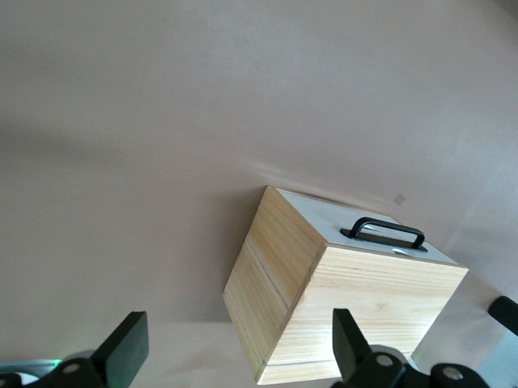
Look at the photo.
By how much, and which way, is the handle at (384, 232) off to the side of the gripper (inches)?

8.9 right

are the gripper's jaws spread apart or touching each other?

The jaws are spread apart.

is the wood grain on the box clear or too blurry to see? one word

Clear

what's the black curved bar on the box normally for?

It's a handle for gripping and pulling or lifting.

